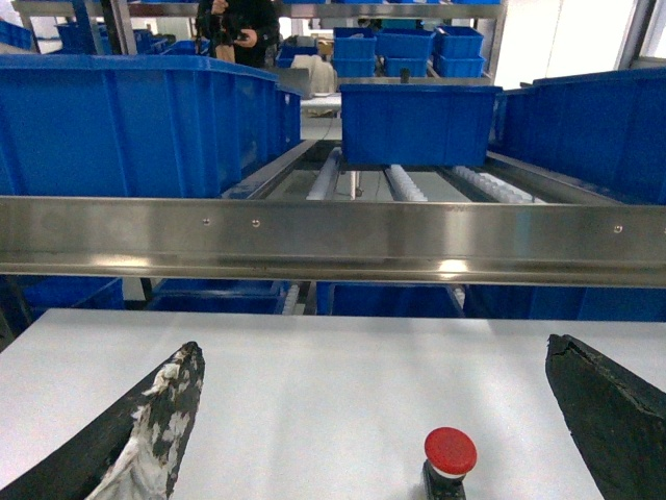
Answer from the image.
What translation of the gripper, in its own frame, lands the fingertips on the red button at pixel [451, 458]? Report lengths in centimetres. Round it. 7 to the right, 21 down, 11 forward
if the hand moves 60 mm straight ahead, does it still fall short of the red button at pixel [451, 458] yes
